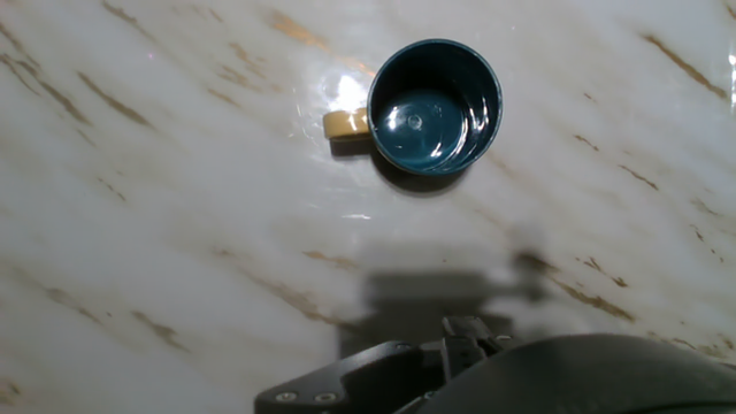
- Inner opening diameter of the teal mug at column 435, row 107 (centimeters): 7.8 cm
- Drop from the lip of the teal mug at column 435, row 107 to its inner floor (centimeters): 10.2 cm
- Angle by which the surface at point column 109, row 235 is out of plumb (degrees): 90°
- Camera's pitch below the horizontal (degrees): 87°
